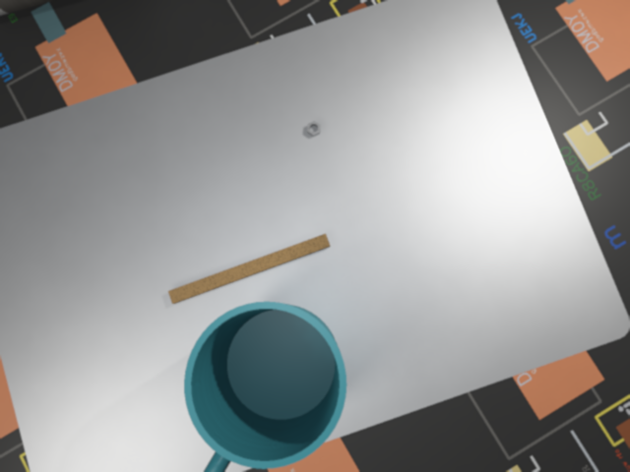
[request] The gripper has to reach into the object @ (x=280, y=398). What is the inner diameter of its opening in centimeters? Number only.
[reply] 7.8
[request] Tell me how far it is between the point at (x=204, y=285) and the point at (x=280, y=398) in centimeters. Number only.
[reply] 9.6
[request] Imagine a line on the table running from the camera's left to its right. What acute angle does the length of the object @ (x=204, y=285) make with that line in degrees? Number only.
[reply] 20
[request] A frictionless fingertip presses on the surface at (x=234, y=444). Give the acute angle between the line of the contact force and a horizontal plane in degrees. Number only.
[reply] 0
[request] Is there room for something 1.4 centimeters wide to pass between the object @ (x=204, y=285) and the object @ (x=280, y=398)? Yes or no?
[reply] Yes.
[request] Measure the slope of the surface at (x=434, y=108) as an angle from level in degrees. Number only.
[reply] 0
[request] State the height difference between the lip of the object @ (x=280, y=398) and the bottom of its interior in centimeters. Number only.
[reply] 10.3
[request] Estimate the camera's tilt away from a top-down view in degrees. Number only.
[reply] 8
